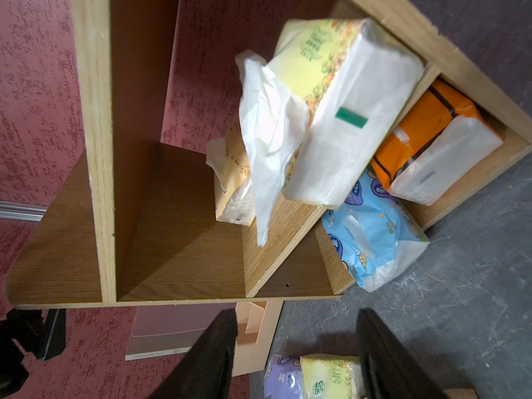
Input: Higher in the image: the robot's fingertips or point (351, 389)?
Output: the robot's fingertips
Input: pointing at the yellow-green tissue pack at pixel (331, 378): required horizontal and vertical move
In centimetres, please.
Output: right: 5.0 cm / down: 25.5 cm
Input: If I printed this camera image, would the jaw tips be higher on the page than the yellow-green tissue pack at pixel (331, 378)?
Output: yes
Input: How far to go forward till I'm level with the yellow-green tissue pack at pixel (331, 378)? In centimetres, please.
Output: 10.6 cm
